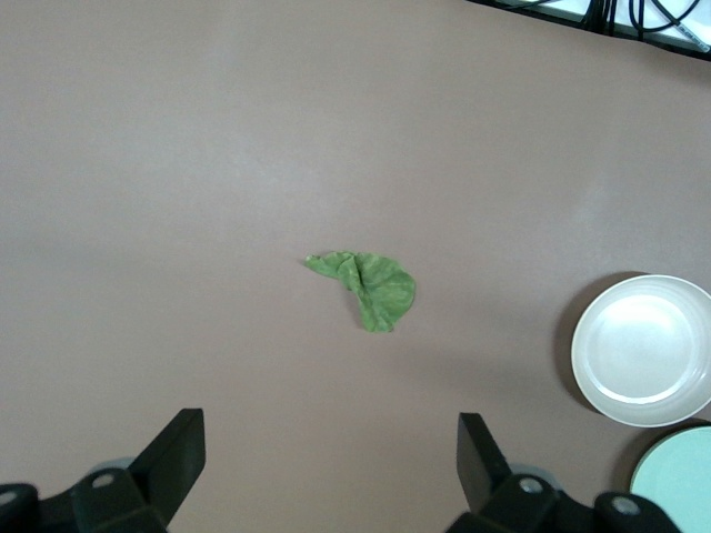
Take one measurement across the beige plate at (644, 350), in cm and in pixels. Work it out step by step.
Physical size ≈ 19.7 cm
Edges: (641, 275), (641, 426)
Size in the image = 426 - 275 = 151 px
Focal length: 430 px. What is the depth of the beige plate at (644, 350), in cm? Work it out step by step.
Depth = focal length · physical size / size in the image = 430 · 19.7 / 151 = 56.1 cm
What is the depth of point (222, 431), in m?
0.599
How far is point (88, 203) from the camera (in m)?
0.582
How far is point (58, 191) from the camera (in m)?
0.582
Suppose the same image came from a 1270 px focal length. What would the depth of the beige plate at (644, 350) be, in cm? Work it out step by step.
Depth = focal length · physical size / size in the image = 1270 · 19.7 / 151 = 165.7 cm
